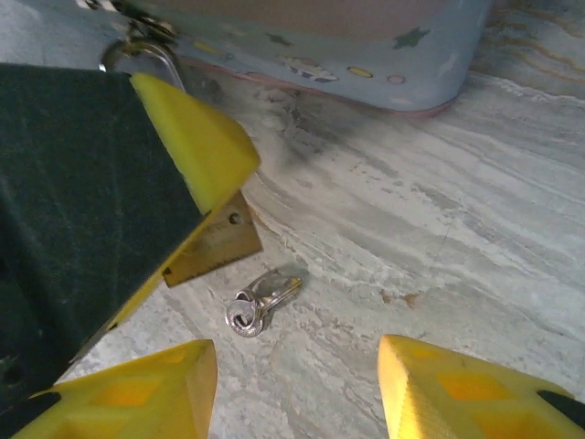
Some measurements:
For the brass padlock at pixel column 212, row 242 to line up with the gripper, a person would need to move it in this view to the right.
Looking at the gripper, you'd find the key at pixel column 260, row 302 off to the left in this shot.
